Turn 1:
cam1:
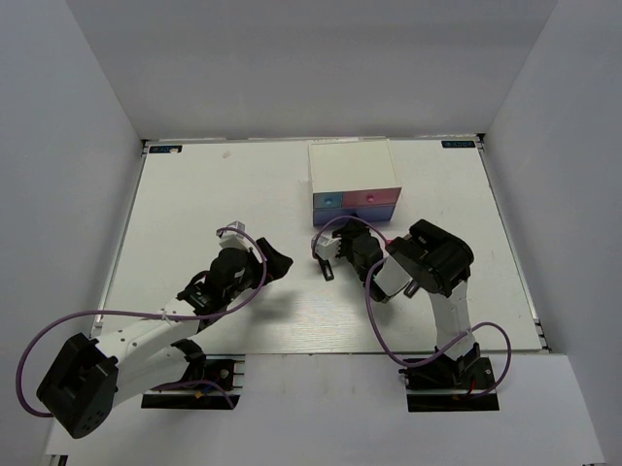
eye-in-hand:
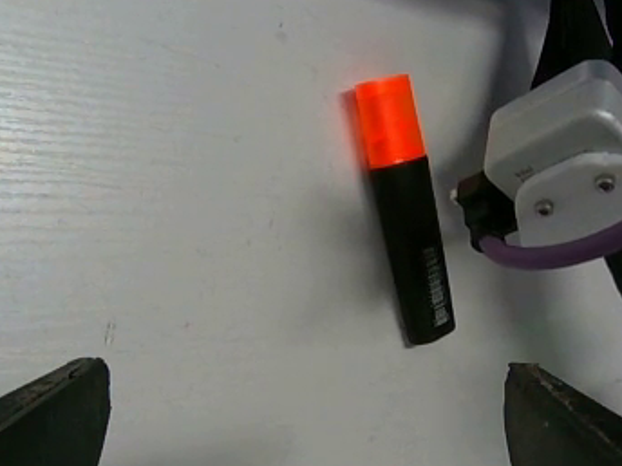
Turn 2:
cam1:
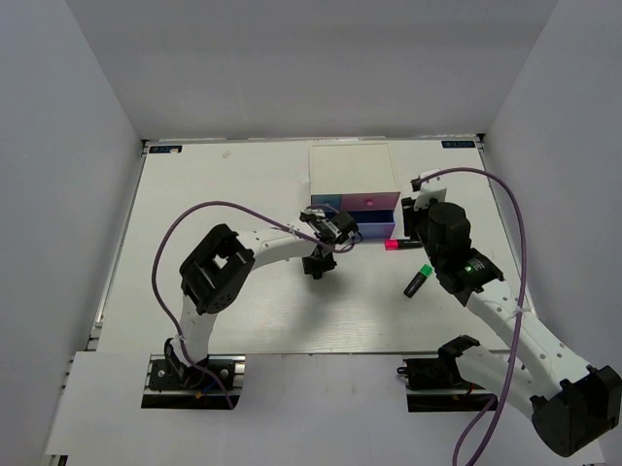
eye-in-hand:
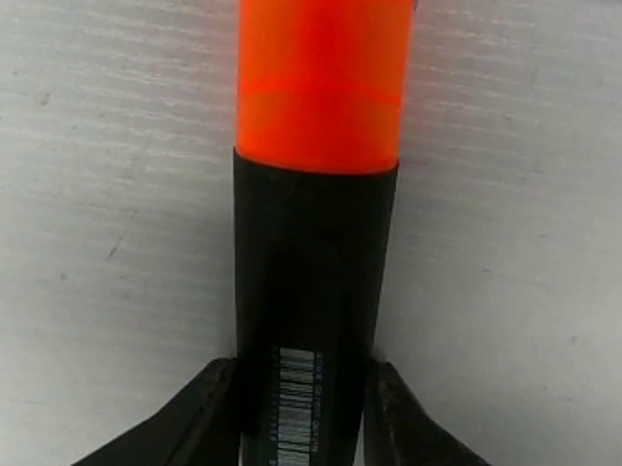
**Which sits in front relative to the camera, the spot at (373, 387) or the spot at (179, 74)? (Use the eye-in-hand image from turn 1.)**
the spot at (179, 74)

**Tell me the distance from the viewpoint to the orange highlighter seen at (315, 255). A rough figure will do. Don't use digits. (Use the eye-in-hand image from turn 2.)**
five inches

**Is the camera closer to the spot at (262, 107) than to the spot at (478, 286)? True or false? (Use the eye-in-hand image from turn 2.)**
true

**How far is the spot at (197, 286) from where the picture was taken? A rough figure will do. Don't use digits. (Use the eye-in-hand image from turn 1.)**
nine inches

